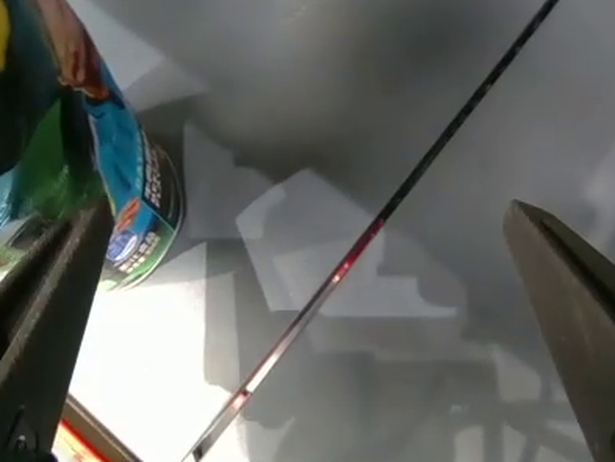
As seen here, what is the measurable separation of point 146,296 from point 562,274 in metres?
0.150

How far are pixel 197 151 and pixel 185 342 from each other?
0.080 meters

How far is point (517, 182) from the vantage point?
220 millimetres

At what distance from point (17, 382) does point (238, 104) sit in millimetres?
170

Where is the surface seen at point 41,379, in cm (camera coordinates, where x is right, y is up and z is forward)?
(-4.3, -2.4, 8.1)

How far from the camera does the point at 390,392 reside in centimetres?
19.4

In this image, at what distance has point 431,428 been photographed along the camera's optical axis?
0.191 m

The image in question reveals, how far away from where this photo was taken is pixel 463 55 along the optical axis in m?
0.235

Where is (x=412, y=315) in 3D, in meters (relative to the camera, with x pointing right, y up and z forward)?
(0.040, -0.033, 0.202)

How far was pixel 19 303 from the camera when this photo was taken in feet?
0.279

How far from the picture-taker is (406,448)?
188 millimetres

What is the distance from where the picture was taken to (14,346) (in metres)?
0.074

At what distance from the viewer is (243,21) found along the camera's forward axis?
0.767ft

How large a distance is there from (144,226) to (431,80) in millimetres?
142

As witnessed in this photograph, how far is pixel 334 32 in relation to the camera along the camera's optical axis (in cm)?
23.5

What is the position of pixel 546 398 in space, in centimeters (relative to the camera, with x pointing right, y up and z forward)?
(8.8, -6.2, 19.6)

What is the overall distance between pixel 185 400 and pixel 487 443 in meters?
0.111

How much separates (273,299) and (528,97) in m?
0.143
